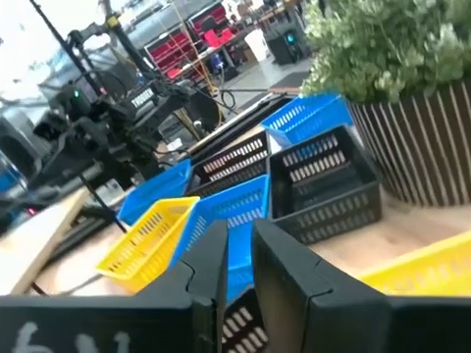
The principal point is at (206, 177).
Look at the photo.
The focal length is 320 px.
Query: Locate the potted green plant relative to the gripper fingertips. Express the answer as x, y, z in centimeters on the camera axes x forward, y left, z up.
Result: 11.3, -13.4, 10.4
